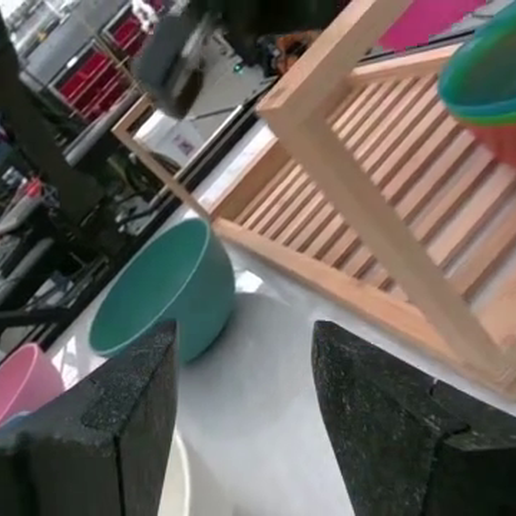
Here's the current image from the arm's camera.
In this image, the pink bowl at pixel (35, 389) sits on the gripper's left.
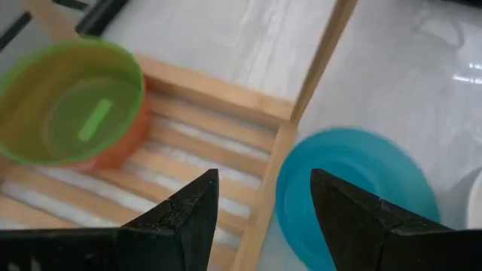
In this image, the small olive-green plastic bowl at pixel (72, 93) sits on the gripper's left.
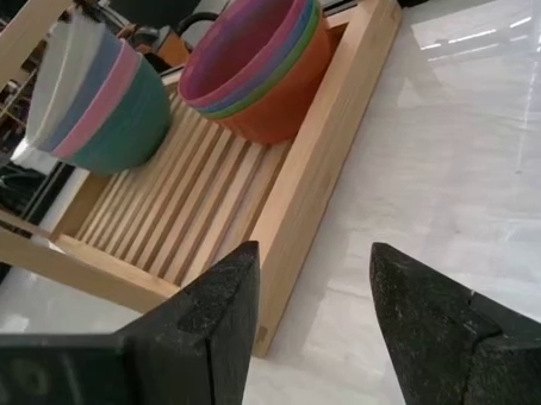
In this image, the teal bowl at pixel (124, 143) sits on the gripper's left.
